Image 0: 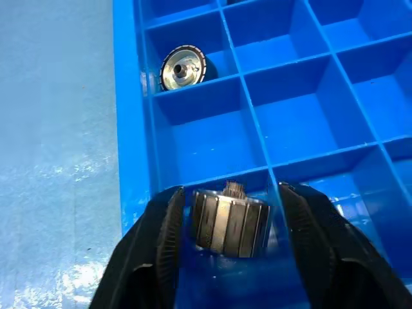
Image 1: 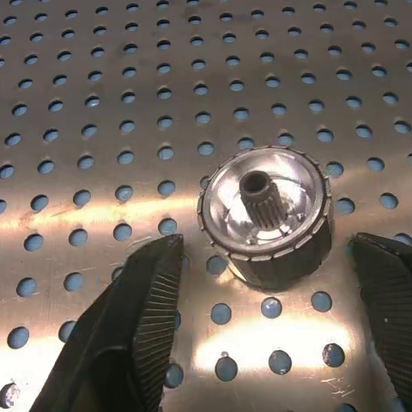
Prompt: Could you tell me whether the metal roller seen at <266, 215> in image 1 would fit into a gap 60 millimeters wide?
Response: yes

